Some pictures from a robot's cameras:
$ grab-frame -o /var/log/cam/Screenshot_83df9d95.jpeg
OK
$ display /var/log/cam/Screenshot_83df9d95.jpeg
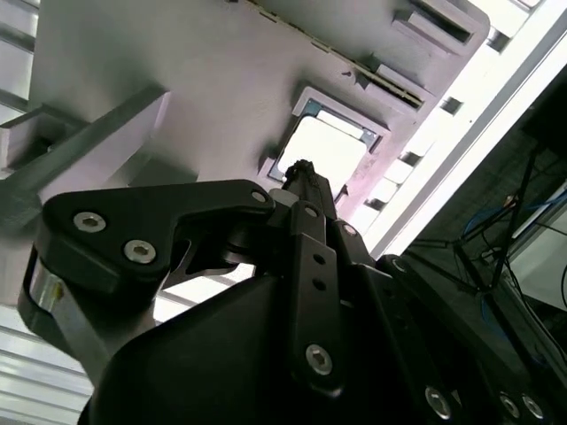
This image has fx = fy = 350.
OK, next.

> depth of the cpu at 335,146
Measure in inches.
8.1 inches or so.
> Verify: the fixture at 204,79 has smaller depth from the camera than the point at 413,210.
yes
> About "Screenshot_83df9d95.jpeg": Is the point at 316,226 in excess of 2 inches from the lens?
yes
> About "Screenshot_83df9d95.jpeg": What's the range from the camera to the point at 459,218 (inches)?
Somewhere near 48.6 inches.
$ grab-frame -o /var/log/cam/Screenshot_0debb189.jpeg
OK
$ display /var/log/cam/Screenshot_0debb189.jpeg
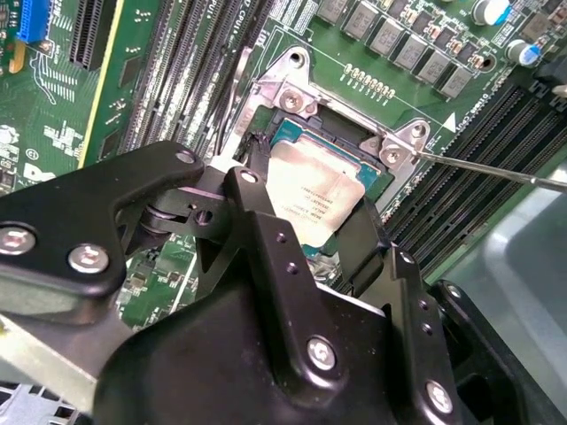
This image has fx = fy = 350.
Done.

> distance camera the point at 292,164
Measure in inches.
Looks like 5.6 inches.
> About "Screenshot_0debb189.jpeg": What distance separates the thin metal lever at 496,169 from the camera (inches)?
I'd estimate 4.3 inches.
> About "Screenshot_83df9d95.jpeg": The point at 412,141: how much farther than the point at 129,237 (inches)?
Estimated 5.8 inches.
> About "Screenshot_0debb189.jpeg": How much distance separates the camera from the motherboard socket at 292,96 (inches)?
I'd estimate 5.1 inches.
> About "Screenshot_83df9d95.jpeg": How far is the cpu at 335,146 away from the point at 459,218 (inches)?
Roughly 46.9 inches in a straight line.
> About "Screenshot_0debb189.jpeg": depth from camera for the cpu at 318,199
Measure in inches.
Depth: 5.9 inches.
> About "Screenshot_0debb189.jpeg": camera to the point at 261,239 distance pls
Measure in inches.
The depth is 3.4 inches.
